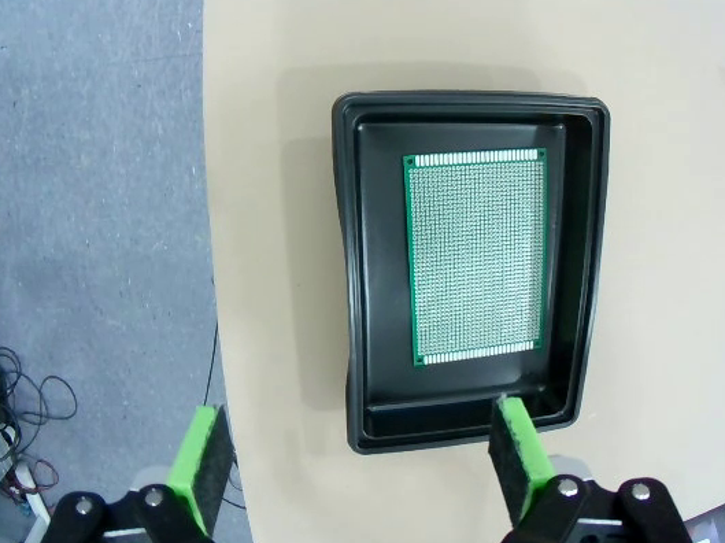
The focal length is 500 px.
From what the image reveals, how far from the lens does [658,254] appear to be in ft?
0.934

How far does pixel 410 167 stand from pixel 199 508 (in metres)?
0.192

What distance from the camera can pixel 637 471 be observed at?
1.127 feet

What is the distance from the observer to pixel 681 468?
13.87 inches

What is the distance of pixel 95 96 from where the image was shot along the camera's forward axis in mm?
981

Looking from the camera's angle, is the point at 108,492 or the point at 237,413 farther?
the point at 108,492

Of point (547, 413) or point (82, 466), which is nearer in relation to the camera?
point (547, 413)

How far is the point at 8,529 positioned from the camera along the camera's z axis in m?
1.361

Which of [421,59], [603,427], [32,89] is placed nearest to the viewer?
[421,59]

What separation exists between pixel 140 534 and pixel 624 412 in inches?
13.28

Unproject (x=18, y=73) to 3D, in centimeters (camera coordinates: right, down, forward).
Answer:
(-84.5, -48.1, 93.5)

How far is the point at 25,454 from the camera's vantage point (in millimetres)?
1256

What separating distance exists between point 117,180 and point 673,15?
1.118m

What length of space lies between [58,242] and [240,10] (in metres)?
1.106

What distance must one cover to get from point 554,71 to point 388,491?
0.926 ft

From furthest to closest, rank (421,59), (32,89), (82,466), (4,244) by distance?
(82,466), (4,244), (32,89), (421,59)

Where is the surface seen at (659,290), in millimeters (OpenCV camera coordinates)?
(201, 13, 293)

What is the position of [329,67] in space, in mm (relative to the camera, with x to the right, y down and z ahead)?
(-16, -101, 232)

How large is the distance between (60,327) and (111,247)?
0.286m

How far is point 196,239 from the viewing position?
111.1 centimetres

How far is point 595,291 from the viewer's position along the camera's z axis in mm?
248

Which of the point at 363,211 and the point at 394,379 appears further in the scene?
the point at 394,379

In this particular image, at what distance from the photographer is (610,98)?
0.251 m
